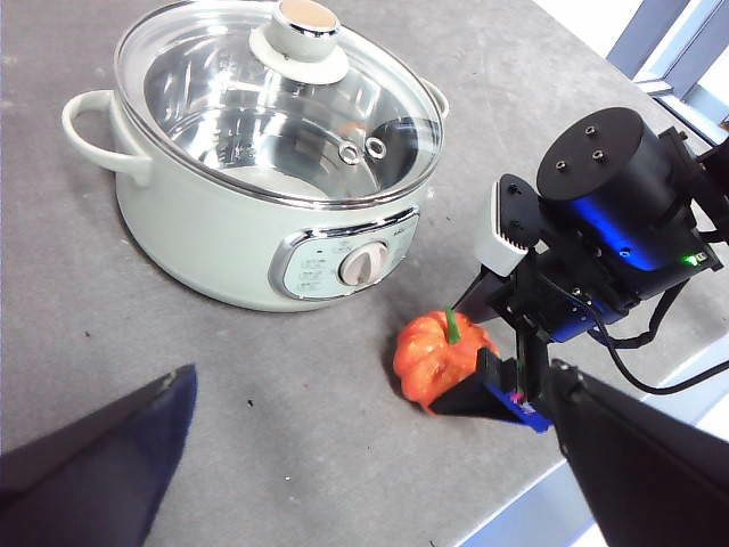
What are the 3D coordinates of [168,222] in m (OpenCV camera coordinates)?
(-0.140, -0.035, 0.354)

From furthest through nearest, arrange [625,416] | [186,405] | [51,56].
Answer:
[51,56] → [186,405] → [625,416]

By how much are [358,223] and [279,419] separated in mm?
151

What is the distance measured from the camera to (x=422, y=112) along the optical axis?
17.32 inches

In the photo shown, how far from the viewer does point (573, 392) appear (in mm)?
117

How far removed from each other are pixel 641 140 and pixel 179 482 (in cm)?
33.4

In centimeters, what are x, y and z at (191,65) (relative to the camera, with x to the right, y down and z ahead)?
(-14.3, -16.5, 41.2)

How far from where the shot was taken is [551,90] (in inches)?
33.33

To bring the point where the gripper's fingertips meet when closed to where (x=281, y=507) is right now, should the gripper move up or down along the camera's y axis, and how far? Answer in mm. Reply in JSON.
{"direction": "down", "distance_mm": 124}

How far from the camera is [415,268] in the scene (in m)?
0.504

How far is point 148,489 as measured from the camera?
10.6cm

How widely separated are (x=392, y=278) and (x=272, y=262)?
160 mm

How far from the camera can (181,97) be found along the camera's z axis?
1.353 feet

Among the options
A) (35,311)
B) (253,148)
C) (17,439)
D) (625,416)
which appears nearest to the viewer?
(625,416)

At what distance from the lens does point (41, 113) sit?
19.23 inches

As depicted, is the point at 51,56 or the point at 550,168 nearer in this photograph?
the point at 550,168

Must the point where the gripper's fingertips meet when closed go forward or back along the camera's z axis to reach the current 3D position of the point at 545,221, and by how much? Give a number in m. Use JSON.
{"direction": "forward", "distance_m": 0.185}

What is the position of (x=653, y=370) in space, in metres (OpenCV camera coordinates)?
(0.274, 0.095, 0.509)

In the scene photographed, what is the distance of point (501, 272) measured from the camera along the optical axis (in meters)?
0.328

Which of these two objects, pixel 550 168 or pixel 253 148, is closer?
pixel 550 168

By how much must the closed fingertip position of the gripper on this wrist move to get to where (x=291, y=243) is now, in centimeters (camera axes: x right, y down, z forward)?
(-5.3, -4.7, 20.6)

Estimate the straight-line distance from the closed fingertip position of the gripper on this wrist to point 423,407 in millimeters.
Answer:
276

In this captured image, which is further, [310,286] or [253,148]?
[253,148]

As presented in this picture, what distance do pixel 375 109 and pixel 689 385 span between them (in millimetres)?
340

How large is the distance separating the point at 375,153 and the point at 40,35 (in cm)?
39.9

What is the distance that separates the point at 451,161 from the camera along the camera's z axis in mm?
638

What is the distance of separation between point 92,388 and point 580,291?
325 millimetres
